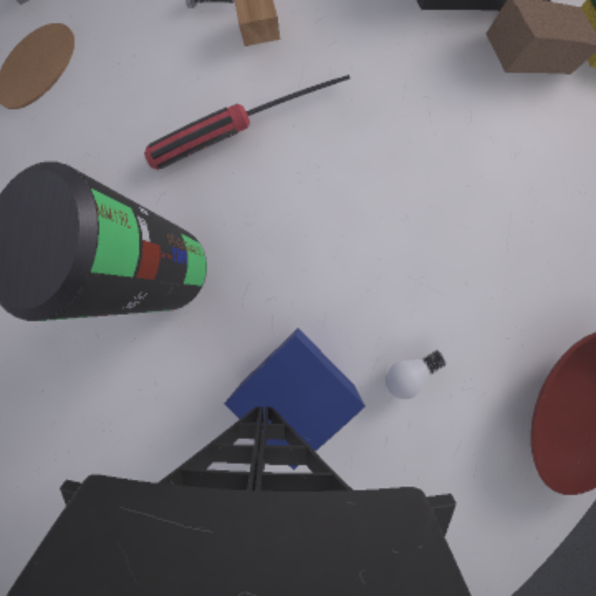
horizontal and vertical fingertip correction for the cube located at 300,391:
Right: 0.017 m and up: 0.007 m.
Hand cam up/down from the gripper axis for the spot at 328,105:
Up.
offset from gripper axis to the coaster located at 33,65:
Left: 0.214 m and up: 0.240 m.
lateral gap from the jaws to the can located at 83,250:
Left: 0.048 m.
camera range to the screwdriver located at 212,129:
0.213 m.
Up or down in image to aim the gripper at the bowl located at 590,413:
Down.
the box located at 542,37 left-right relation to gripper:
Right.
